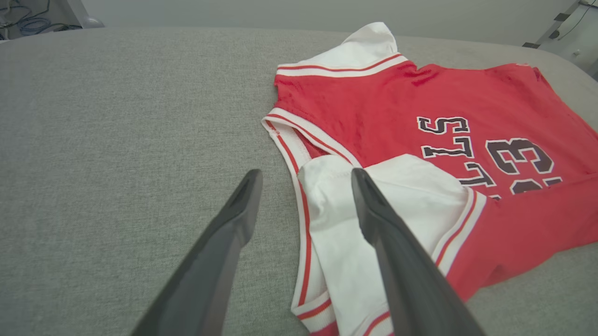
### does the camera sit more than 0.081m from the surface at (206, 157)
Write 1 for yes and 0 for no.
1

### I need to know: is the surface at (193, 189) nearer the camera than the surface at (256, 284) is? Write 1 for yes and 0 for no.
0

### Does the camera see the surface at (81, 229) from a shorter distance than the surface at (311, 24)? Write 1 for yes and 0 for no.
1

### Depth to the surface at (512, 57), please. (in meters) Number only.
0.389

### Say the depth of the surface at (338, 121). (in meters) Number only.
0.218

